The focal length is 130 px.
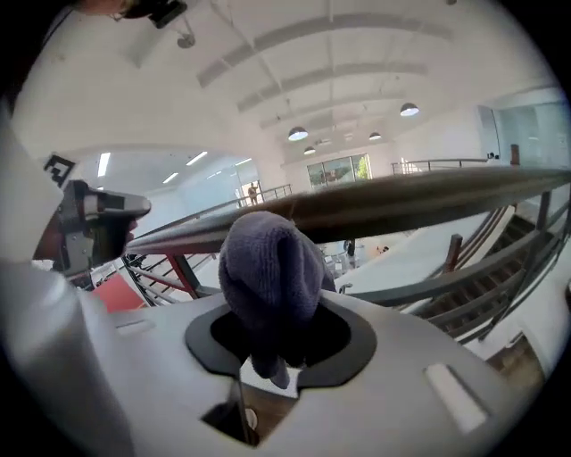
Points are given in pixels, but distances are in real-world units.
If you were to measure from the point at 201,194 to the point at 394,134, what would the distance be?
9.053 m

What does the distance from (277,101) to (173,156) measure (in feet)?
13.839

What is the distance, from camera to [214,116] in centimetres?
225.4

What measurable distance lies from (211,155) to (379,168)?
7536 mm

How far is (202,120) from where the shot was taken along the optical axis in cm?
196.4

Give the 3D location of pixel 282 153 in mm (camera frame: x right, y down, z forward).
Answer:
(-154, -3609, 6448)

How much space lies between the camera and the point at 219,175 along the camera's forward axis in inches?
204.87

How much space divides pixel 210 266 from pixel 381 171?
24.663 ft

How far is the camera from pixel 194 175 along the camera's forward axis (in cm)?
568.7

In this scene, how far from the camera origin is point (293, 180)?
6725 millimetres

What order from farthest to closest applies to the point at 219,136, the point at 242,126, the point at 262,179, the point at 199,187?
the point at 199,187 → the point at 262,179 → the point at 242,126 → the point at 219,136

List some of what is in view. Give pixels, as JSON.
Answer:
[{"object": "purplish wad", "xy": [269, 268]}]

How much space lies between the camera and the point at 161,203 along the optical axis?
16.484ft

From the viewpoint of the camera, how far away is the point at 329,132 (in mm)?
5305

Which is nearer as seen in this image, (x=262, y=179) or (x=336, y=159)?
(x=262, y=179)

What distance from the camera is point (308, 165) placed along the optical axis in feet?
21.005

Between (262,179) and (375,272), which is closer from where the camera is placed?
(375,272)

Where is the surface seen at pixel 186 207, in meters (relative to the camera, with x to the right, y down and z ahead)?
(-5.151, -0.870, 6.095)
